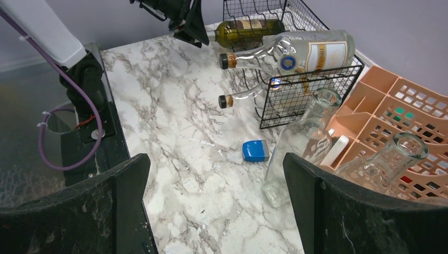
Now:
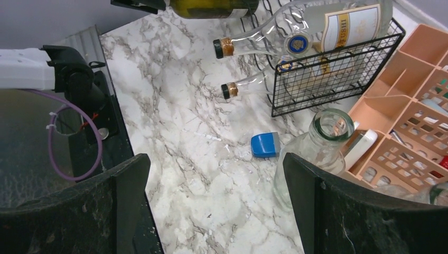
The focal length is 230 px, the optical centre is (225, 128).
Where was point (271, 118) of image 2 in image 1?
[259, 130]
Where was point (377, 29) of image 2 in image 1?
[345, 59]
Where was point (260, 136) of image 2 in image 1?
[250, 142]
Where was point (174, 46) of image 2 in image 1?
[173, 66]
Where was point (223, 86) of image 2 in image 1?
[220, 97]
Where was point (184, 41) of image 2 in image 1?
[181, 63]
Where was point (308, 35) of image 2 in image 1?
[296, 57]
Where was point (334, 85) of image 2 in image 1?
hidden
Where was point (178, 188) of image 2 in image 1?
[172, 186]
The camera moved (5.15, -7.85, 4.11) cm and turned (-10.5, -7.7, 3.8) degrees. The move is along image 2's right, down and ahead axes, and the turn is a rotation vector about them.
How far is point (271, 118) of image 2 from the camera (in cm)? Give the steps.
Same point in image 1: (259, 130)
Lens distortion: small
Corrected for the turn = (259, 130) rotated by (10.5, 7.7, -3.8) degrees = (291, 83)
Shift in y = 83 - 118 = -35 px
Pixels from centre = 83 - 128 = -45 px
Depth = (focal length * move down - pixels from centre * move ahead) / shift = (230 * (-7.85) - (-45) * 4.11) / (-35) = (-1805.5 - (-184.95)) / (-35) = -1620.55 / (-35) = 46.3 cm
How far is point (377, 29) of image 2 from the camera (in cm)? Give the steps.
Same point in image 1: (345, 59)
Lens distortion: small
Corrected for the turn = (345, 59) rotated by (10.5, 7.7, -3.8) degrees = (393, -10)
Shift in y = -10 - 29 = -39 px
Pixels from centre = -10 - 128 = -138 px
Depth = (focal length * move down - pixels from centre * move ahead) / shift = (230 * (-7.85) - (-138) * 4.11) / (-39) = (-1805.5 - (-567.18)) / (-39) = -1238.32 / (-39) = 31.8 cm
